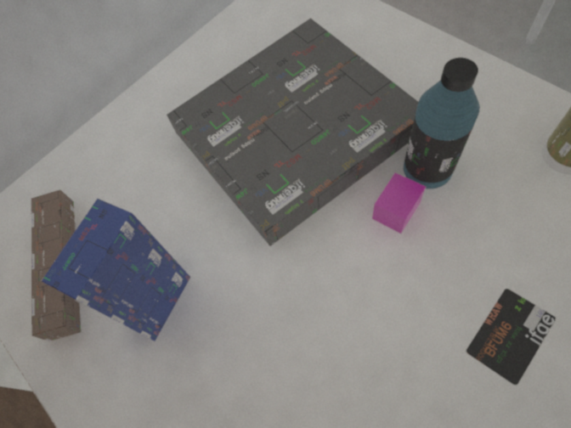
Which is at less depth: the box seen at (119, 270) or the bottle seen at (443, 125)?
The closer one is the box.
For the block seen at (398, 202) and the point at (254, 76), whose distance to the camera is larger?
It would be the point at (254, 76).
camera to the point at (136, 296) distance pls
Maybe 446mm.
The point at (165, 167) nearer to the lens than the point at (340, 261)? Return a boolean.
false
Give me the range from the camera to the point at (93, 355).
521mm or so.
